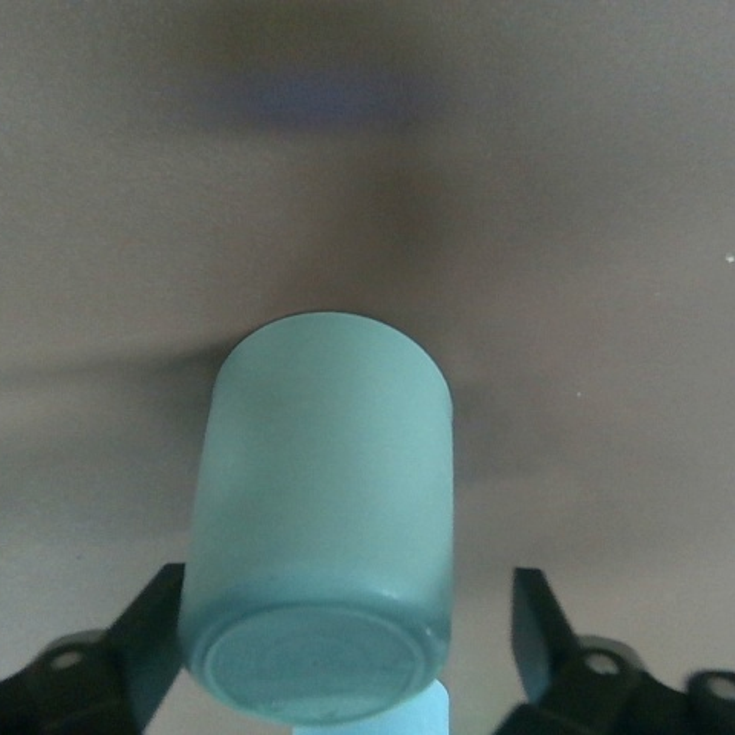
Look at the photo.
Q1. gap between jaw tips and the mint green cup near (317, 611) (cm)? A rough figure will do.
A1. 6 centimetres.

